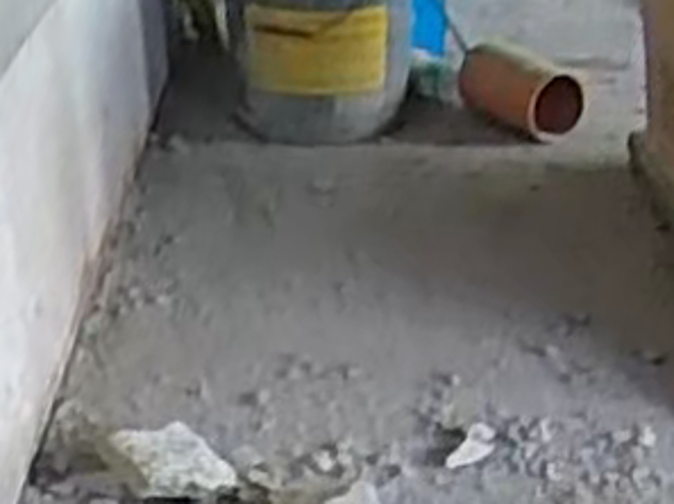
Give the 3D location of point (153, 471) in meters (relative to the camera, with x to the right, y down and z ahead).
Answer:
(-0.169, 0.203, 1.478)

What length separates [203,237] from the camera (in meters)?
2.08

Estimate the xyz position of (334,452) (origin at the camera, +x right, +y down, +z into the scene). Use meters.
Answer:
(-0.002, 0.196, 1.541)

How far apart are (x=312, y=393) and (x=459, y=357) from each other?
0.548 feet

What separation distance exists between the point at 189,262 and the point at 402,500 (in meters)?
0.65

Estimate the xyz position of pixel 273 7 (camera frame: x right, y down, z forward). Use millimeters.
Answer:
(-92, -356, 2321)

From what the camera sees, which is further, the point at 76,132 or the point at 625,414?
the point at 76,132

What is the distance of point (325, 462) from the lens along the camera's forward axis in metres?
1.53

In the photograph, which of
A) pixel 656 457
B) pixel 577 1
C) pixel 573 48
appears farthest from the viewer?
pixel 577 1

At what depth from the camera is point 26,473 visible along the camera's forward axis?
150.4cm

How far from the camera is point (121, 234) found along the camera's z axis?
205.8 cm

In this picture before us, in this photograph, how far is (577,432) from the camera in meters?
1.55

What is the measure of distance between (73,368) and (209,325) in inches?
6.83

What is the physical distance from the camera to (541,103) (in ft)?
7.78

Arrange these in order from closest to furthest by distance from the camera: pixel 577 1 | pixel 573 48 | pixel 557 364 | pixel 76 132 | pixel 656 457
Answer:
pixel 656 457 < pixel 557 364 < pixel 76 132 < pixel 573 48 < pixel 577 1

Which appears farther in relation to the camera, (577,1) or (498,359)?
(577,1)

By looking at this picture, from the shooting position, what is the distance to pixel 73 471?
1.54 meters

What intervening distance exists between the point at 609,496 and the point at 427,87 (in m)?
1.16

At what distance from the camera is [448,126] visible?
7.687 ft

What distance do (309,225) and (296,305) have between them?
0.801 feet

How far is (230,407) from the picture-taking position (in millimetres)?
1663

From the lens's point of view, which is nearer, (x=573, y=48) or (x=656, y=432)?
(x=656, y=432)

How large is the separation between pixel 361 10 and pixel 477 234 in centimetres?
43.3
